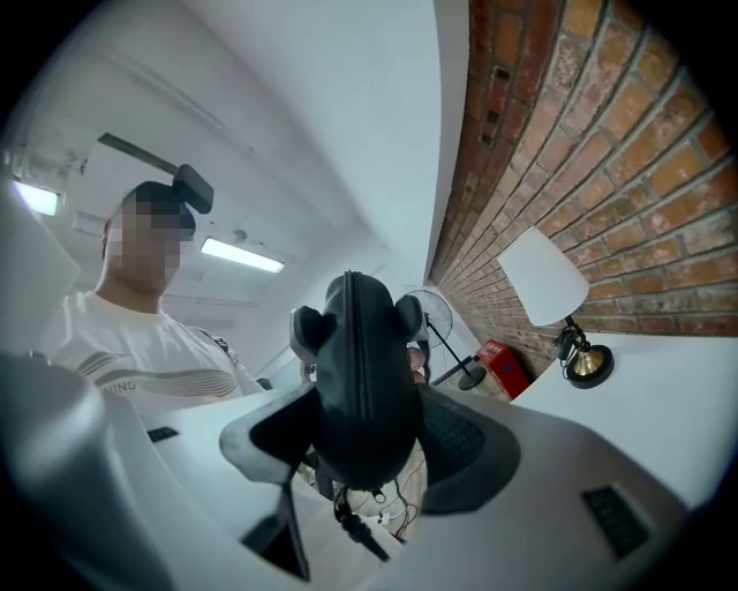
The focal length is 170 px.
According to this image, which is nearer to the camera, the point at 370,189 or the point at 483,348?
the point at 370,189

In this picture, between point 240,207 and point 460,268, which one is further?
point 240,207

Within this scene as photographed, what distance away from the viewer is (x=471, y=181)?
1.677ft

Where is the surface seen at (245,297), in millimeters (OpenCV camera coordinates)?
(-2550, -37, 3173)

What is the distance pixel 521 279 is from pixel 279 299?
147.69 inches

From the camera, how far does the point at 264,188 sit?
5.192 ft

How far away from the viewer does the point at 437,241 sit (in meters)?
1.103

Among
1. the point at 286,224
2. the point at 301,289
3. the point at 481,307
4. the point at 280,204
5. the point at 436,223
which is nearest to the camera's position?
the point at 436,223

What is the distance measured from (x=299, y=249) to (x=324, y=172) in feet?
4.389

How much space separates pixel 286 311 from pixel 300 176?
2466mm

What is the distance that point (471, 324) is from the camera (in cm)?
199.1

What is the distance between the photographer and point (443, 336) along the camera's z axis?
2053mm

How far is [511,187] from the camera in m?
0.378

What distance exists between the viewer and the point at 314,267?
3.187 meters

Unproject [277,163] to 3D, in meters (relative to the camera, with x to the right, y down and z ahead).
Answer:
(-0.948, -1.411, 1.426)

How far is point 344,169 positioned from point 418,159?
3.520 feet

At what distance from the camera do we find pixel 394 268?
2.727 m

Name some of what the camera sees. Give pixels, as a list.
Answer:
- thin black cord [358, 526]
- case [358, 393]
